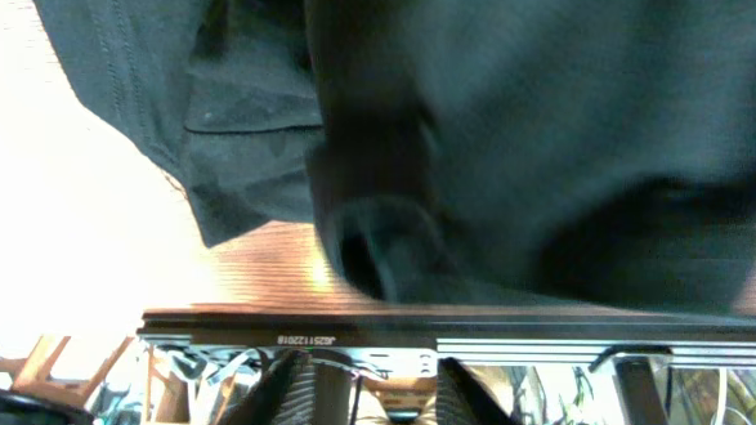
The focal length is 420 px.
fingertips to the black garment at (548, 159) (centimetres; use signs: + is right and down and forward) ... 6.9, -2.2, 9.1
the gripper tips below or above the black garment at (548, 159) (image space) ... below
